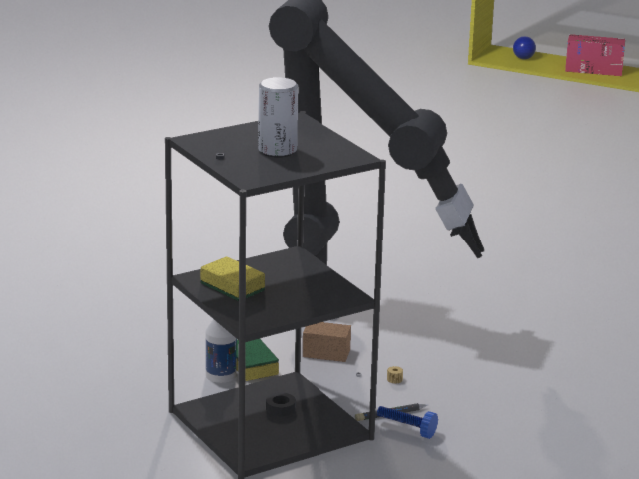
The scene depth at the bottle at x=220, y=354 is 3.39 meters.
The distance between the lens and the can at x=278, y=117 is 2.98 meters.
How much farther point x=499, y=170 is than point x=240, y=475 from the camera: 1.33 meters.
The distance between the camera and the sponge at x=258, y=360 comes out to 3.43 meters.
Going straight from the sponge at x=258, y=360 to the bottle at x=220, y=354 covers 0.08 meters.
